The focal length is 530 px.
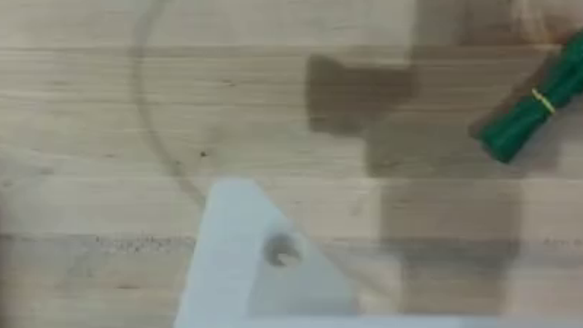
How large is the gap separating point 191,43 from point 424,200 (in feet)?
0.639

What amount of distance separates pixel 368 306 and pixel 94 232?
0.679 ft

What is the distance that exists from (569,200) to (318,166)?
6.84 inches

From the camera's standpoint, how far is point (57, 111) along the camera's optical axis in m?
0.398

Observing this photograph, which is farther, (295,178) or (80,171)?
(80,171)

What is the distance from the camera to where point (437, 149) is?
0.356 meters

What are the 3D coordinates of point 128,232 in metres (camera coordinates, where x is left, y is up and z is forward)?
(0.116, -0.049, 0.405)

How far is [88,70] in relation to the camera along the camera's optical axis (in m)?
0.389

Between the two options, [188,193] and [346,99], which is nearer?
[346,99]

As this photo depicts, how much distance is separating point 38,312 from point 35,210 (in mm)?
80

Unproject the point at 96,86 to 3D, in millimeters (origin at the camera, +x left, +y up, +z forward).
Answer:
(135, 55, 390)

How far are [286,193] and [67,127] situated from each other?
16.3 centimetres

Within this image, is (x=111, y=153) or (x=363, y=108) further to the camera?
(x=111, y=153)

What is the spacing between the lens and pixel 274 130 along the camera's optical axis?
0.372m

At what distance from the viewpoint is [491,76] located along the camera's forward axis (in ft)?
1.122

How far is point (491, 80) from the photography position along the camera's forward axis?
1.123ft

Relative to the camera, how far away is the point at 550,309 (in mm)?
362

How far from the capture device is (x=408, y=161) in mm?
361

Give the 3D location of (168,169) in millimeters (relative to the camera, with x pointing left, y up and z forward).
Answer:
(86, -4, 390)

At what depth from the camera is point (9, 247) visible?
425mm
